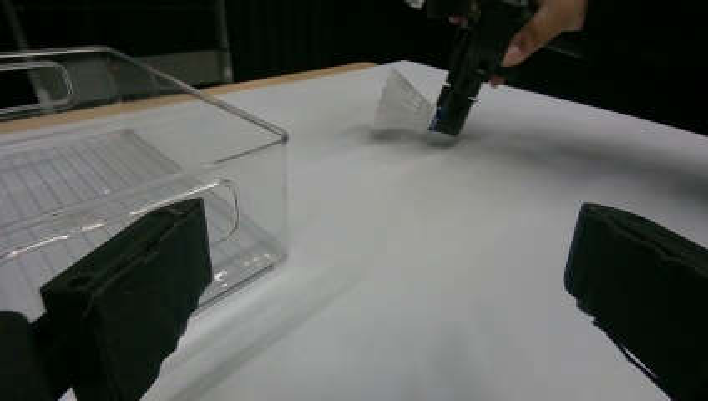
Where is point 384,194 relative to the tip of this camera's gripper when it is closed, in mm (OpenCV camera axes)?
(15, -13, 177)

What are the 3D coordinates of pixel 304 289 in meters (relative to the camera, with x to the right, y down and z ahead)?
(-0.027, 0.049, 0.200)

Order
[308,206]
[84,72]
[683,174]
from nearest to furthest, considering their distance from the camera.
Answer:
[308,206]
[84,72]
[683,174]

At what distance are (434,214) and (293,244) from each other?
0.109 metres

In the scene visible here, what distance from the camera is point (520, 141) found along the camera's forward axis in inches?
16.19

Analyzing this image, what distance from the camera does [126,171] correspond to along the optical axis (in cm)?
29.0

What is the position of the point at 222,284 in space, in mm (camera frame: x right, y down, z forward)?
(-68, 43, 187)

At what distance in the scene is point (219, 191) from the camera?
16.7cm

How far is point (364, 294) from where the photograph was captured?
20.0cm

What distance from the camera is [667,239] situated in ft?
0.224

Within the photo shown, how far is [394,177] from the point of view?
31.6 centimetres

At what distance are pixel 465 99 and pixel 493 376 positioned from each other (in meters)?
0.246

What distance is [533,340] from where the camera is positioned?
0.182 m

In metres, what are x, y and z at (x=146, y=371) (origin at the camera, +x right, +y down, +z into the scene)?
(-0.038, 0.031, 0.065)

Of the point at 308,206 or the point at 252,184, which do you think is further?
the point at 308,206

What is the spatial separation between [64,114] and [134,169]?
0.105m

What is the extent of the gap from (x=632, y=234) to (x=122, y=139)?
0.384 metres

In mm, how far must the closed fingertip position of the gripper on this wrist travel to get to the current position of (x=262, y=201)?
86

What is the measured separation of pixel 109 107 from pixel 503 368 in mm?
382

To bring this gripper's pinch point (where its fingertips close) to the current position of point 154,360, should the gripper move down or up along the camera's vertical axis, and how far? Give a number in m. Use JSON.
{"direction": "down", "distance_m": 0.022}

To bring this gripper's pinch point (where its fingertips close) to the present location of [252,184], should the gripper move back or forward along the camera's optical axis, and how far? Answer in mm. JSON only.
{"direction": "forward", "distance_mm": 55}

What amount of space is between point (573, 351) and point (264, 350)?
150 millimetres

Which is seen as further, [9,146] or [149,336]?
[9,146]

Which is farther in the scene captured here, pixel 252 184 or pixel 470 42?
pixel 470 42

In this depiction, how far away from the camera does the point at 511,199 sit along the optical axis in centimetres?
30.0

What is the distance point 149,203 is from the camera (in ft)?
0.440

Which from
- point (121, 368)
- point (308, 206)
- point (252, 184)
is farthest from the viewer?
point (308, 206)
